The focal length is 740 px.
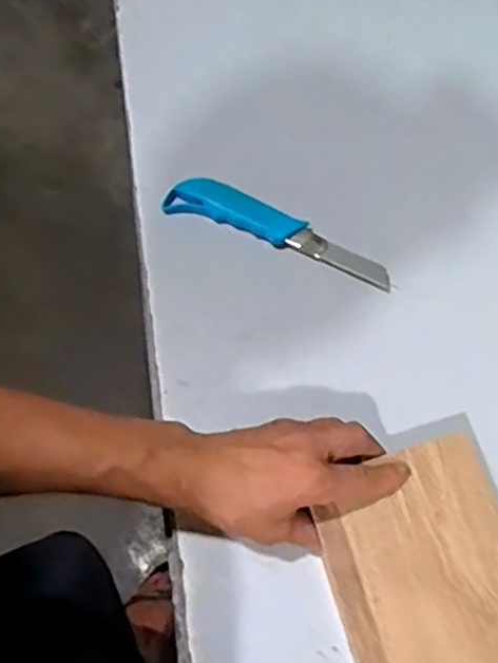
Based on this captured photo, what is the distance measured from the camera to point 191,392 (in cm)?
61.7

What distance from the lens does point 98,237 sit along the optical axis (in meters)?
1.85

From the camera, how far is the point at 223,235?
0.67 meters

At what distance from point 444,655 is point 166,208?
0.43m

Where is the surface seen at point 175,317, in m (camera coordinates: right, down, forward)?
(-0.062, -0.013, 0.645)

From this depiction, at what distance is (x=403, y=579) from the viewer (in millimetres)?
523

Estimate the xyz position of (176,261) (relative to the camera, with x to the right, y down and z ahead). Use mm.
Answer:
(-63, -64, 665)

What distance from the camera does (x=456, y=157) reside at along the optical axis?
2.216ft

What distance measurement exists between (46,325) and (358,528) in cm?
152.4

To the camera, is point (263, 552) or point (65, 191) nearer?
point (263, 552)

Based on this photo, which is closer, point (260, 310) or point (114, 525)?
point (260, 310)

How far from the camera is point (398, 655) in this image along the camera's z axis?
0.51 metres

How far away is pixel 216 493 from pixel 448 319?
11.40 inches

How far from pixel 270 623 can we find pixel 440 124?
1.524 feet

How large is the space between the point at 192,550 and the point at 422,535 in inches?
6.79

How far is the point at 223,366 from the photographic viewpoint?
0.62m

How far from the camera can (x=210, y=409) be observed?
2.022 ft

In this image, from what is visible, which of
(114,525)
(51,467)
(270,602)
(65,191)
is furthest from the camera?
(65,191)

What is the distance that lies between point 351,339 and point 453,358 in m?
0.10

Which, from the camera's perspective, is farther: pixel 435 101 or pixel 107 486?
pixel 435 101

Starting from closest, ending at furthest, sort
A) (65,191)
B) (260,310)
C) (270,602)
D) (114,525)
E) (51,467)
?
1. (51,467)
2. (270,602)
3. (260,310)
4. (114,525)
5. (65,191)

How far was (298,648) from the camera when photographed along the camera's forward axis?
545 mm

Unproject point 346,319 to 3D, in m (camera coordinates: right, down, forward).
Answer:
(0.086, -0.011, 0.640)
